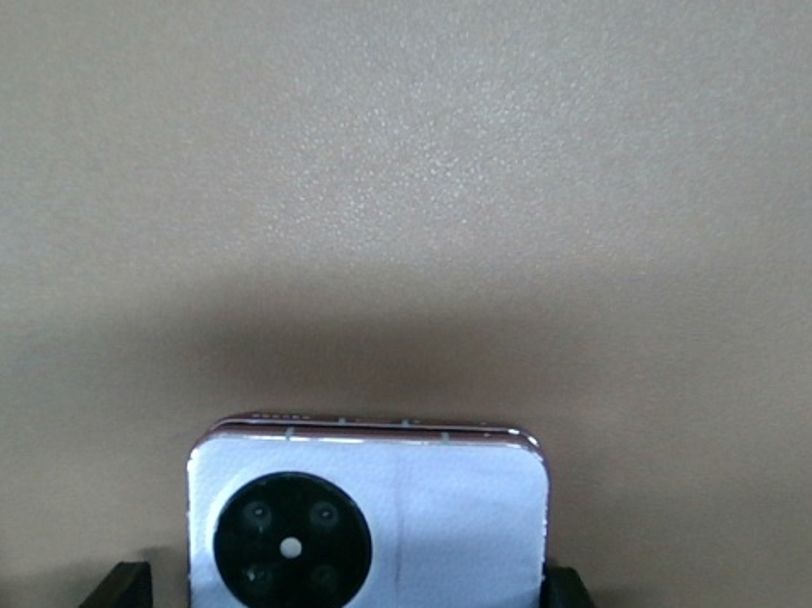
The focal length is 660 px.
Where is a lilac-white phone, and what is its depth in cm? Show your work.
Position in the image: (365, 573)
Edge pixels: (191, 573), (540, 573)
Size in the image = 540 − 191 = 349 px
Physical size ≈ 7.1 cm
Distance from the camera = focal length × physical size ÷ size in the image = 660 × 7.1 ÷ 349 = 13.4 cm
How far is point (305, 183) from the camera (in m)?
0.14
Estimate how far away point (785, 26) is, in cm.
13.3
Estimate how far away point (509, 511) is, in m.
0.13
